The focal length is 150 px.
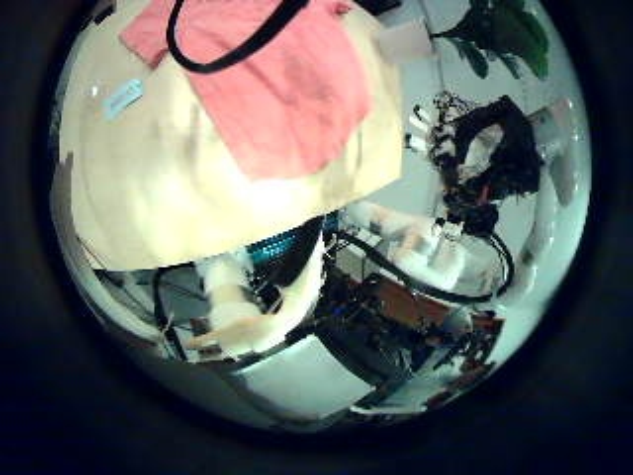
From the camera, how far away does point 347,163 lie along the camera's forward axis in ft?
1.47

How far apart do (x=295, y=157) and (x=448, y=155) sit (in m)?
0.29

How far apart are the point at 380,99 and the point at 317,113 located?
32.5cm

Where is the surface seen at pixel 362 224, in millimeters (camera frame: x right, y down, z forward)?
(144, 210, 456)

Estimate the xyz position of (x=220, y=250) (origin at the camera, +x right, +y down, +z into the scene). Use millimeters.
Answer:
(-208, 190, 248)

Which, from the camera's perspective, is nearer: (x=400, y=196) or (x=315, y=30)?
(x=315, y=30)

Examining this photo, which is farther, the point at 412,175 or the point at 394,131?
the point at 412,175

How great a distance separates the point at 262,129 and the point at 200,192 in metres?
0.17

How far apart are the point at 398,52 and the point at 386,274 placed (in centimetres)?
179.6

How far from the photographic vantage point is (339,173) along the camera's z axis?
434mm

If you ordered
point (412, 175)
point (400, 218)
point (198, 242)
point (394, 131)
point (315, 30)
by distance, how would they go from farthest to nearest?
point (412, 175), point (394, 131), point (400, 218), point (315, 30), point (198, 242)

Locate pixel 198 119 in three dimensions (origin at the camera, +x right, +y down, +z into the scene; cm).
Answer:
(-20.8, -7.0, 21.0)

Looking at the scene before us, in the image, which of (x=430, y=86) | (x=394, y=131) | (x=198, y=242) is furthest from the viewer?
(x=430, y=86)

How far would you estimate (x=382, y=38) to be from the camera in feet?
1.57

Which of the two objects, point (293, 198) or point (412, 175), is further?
point (412, 175)

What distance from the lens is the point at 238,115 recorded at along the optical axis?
0.827ft

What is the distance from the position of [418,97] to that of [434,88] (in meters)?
0.14

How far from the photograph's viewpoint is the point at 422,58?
0.44 meters

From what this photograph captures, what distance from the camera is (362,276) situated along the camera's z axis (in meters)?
1.04

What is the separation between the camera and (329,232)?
1.638 feet

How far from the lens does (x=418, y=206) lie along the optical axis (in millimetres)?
1059

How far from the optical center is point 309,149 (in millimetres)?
360

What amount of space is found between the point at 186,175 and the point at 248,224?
0.16m
